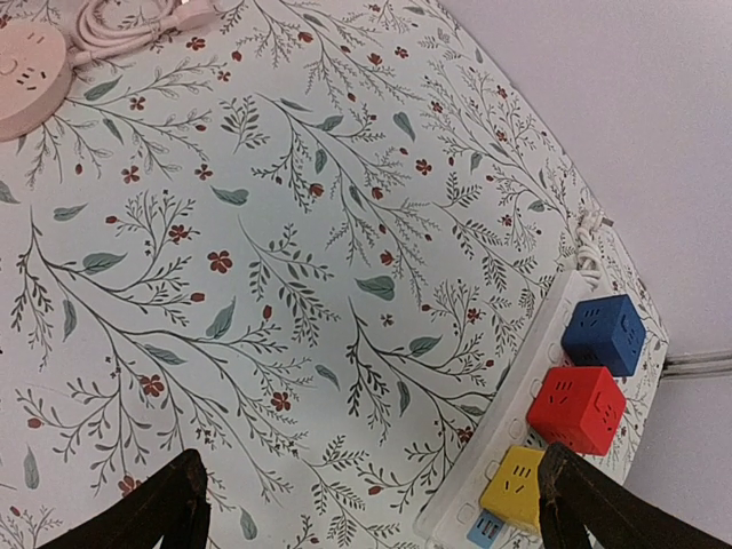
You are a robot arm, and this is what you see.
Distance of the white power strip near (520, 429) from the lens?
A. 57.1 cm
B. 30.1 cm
B
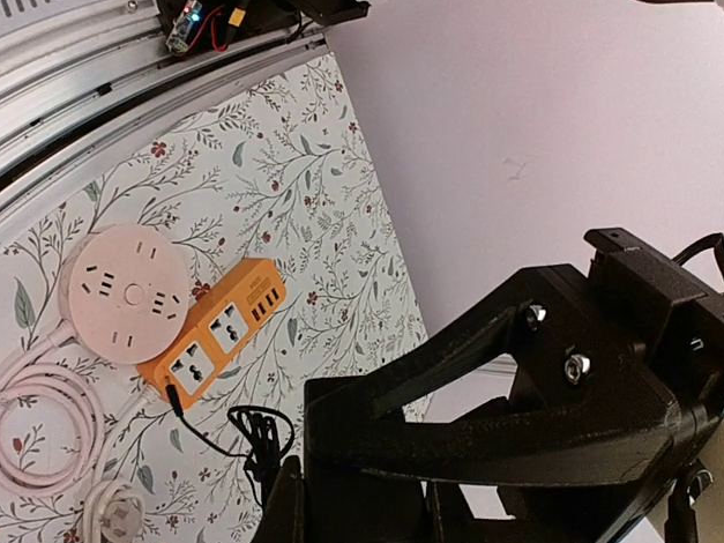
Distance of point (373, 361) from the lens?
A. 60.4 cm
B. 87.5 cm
A
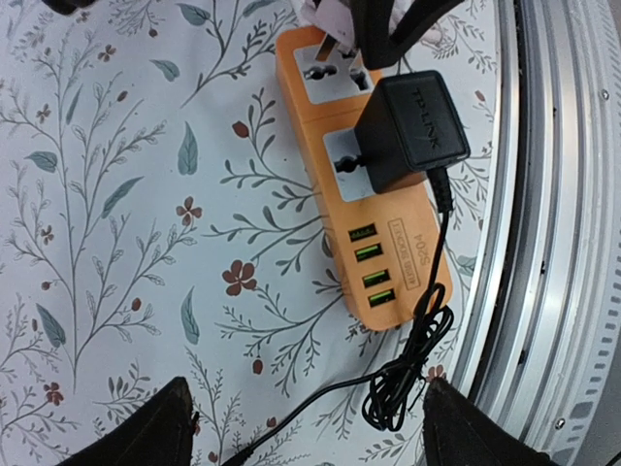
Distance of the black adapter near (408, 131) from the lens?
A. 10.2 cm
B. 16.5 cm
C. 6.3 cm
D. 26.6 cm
A
